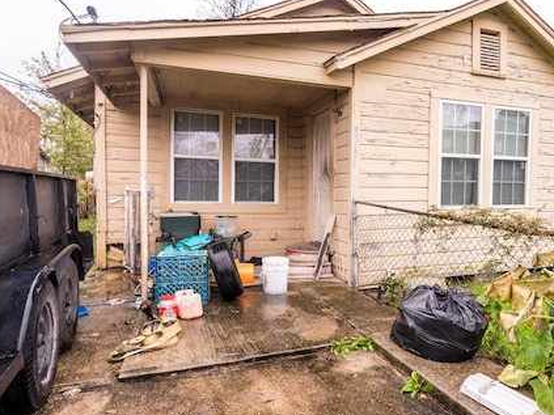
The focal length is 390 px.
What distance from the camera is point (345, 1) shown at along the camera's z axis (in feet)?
23.1

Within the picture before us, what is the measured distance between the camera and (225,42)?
456 centimetres

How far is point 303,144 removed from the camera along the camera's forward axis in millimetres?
6711

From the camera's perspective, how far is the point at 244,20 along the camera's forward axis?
434 cm

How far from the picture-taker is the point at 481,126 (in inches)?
213

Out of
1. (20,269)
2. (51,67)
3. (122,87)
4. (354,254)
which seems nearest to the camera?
(20,269)

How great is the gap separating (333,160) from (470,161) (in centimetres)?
204

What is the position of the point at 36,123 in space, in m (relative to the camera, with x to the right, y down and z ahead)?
(-1.85, -0.65, 3.32)

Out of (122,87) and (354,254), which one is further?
(122,87)

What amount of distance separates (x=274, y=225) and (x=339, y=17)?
132 inches

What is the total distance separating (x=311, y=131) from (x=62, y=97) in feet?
12.8

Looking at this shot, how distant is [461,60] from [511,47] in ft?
3.14

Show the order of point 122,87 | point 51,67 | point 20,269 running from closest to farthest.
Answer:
1. point 20,269
2. point 122,87
3. point 51,67

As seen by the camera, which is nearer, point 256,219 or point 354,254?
point 354,254

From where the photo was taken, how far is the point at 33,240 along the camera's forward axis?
2819 millimetres

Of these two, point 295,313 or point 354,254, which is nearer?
point 295,313

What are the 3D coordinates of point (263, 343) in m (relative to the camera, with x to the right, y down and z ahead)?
(-0.09, 1.12, 3.25)

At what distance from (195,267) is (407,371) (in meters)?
2.53

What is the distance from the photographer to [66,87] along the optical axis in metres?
6.06

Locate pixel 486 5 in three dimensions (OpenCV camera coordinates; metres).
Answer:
(2.92, -2.80, 5.15)

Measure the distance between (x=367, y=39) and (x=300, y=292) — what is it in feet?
11.5

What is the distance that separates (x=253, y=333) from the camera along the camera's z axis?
137 inches

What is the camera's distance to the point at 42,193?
10.2 ft
